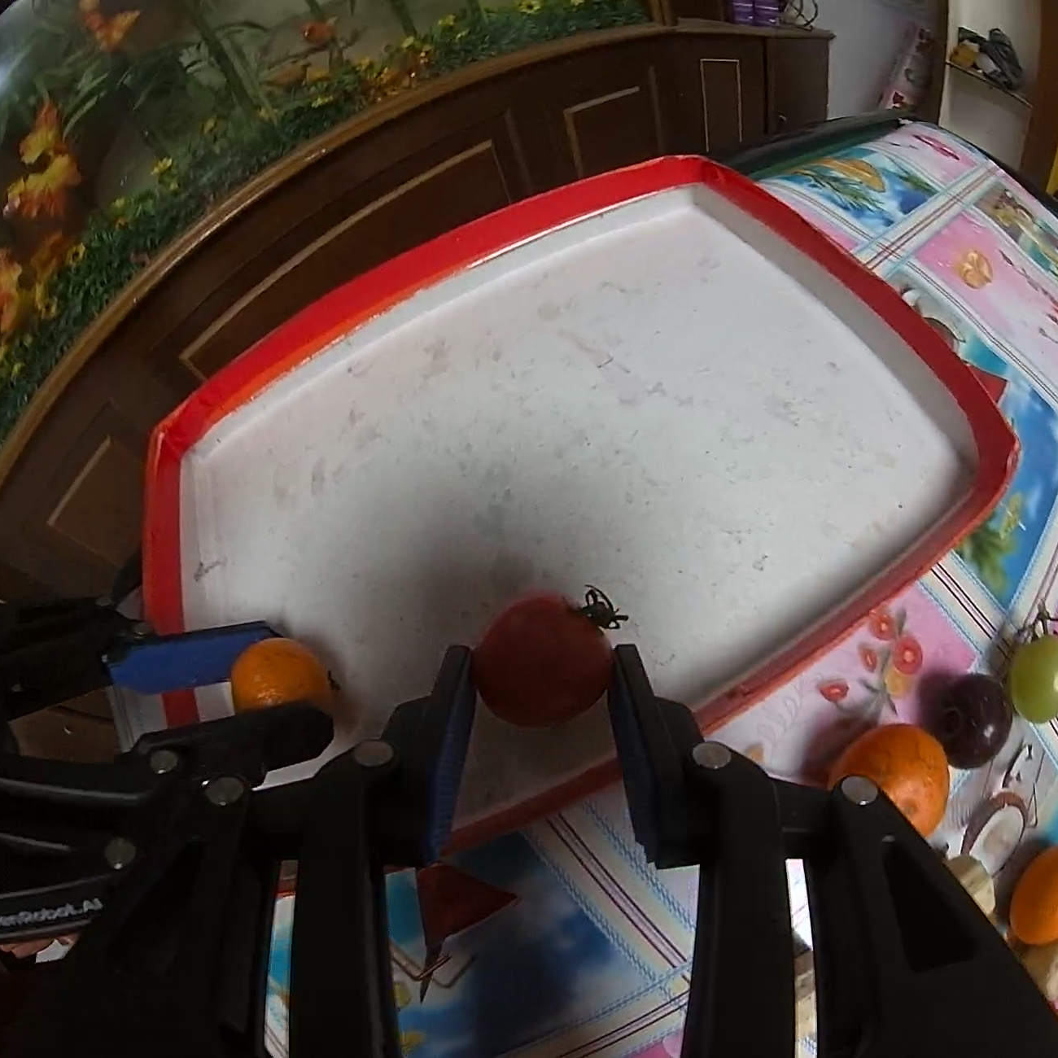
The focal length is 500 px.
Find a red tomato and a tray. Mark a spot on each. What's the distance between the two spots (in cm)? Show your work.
Red tomato: at (541, 662), depth ≈ 10.6 cm
Tray: at (636, 383), depth ≈ 17.0 cm
Gap across the image ≈ 8.8 cm
Depth gap = 17.0 − 10.6 = 6.4 cm
Straight-line distance = √(gap across the image² + depth gap²) = √(8.8² + 6.4²) = 10.9 cm
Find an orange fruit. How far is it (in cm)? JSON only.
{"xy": [902, 758], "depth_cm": 8.7}
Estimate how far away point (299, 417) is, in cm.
19.5
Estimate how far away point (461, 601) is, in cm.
15.0
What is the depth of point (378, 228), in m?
0.72
